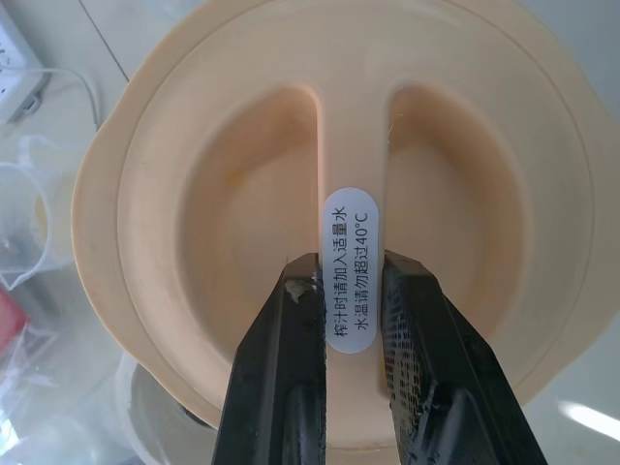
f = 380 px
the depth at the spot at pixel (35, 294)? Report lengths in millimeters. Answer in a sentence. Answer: In this image, the depth of the spot at pixel (35, 294) is roughly 409 mm.
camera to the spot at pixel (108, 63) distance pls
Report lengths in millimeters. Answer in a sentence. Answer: Looking through the camera, the spot at pixel (108, 63) is about 376 mm away.
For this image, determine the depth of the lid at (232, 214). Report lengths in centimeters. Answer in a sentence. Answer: The range from the camera to the lid at (232, 214) is 11.5 cm.
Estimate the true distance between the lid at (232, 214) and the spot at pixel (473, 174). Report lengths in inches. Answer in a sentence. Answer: The actual distance between the lid at (232, 214) and the spot at pixel (473, 174) is close to 2.8 in.
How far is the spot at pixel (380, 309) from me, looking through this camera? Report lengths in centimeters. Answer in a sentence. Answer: Relative to the camera, the spot at pixel (380, 309) sits at a depth of 9.3 cm.
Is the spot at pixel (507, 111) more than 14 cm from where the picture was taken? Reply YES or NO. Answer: NO
